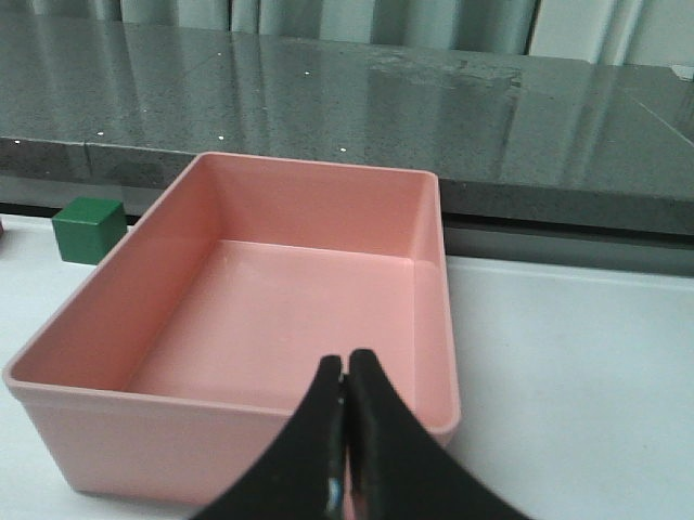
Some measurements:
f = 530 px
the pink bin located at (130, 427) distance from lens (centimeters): 28.5
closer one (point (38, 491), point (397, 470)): point (397, 470)
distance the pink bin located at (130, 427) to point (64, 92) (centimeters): 56.3
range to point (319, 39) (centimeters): 101.7
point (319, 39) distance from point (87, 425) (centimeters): 88.4
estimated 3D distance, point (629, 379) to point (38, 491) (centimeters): 43.2
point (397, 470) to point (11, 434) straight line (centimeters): 38.5
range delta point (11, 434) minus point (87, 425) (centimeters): 7.1
